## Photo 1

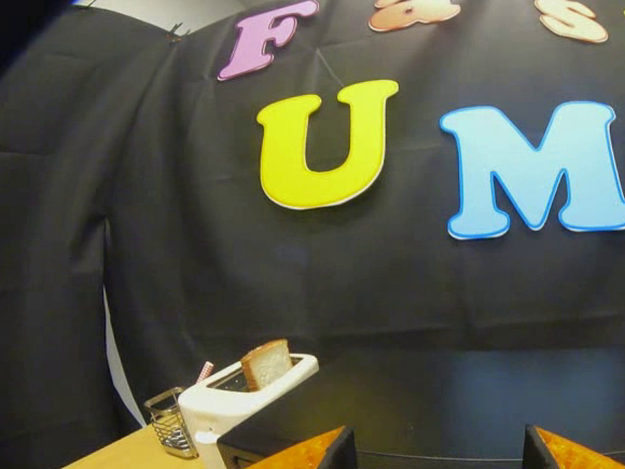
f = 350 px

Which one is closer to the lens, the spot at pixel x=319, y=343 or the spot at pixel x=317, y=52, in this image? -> The closer one is the spot at pixel x=319, y=343.
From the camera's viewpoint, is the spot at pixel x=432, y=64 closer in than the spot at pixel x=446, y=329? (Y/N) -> N
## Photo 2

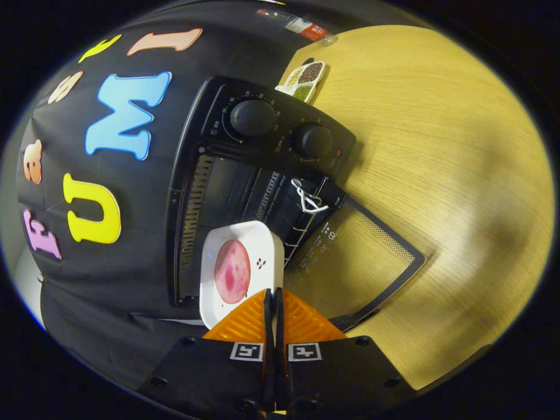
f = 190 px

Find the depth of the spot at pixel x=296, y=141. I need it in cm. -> Close to 16.0 centimetres.
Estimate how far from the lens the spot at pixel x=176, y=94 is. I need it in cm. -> Its depth is about 43.1 centimetres.
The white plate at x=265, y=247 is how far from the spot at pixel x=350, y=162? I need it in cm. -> They're about 15.4 centimetres apart.
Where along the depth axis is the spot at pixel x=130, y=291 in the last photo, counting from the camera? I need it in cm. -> 69.0 centimetres.
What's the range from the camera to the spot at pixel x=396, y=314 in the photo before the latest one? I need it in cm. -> 61.3 centimetres from the camera.
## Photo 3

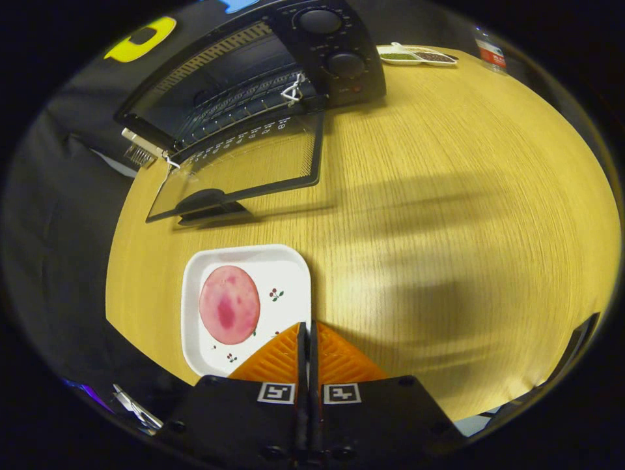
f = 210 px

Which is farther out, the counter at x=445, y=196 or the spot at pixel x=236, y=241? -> The spot at pixel x=236, y=241, it's more distant.
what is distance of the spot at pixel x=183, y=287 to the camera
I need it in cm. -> Looks like 18.9 centimetres.
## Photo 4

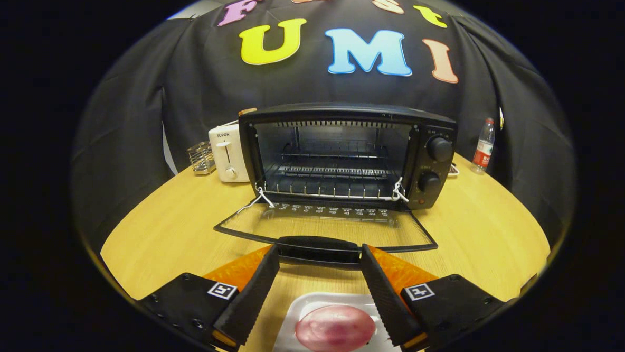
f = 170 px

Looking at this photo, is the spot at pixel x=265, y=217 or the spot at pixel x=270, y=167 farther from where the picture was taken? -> Farther: the spot at pixel x=270, y=167
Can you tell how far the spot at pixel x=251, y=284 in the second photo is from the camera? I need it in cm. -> I'd estimate 16.0 centimetres.
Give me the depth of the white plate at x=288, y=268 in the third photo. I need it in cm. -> Estimated at 17.2 centimetres.
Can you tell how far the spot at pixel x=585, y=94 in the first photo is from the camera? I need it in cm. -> I'd say 52.3 centimetres.
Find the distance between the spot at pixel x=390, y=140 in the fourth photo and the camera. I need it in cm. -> 31.6 centimetres or so.
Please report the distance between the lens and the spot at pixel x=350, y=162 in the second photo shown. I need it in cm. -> Looks like 21.7 centimetres.
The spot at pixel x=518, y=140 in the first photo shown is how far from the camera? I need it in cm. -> 56.4 centimetres.
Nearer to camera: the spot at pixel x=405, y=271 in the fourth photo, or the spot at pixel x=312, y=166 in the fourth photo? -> The spot at pixel x=405, y=271 in the fourth photo is closer.
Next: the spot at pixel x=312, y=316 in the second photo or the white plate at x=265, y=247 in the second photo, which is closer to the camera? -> The spot at pixel x=312, y=316 in the second photo is closer.
